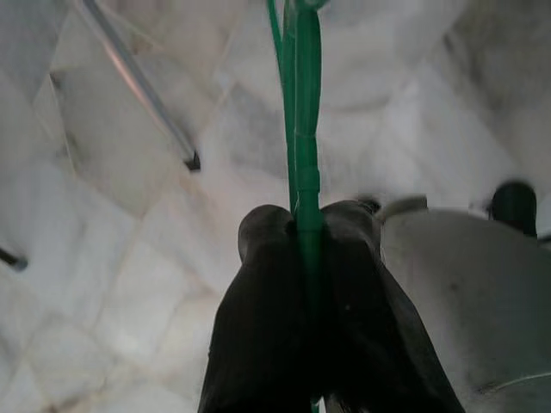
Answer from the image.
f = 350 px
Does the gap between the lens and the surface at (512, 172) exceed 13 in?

yes

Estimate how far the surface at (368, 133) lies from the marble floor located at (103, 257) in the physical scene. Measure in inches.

I get 22.4 in.

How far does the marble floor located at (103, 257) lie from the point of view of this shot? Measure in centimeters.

Close to 70.0 cm.

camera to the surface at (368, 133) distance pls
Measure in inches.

Estimated at 23.5 in.

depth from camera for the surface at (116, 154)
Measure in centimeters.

Roughly 66.1 cm.

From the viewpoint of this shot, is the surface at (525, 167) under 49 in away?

yes

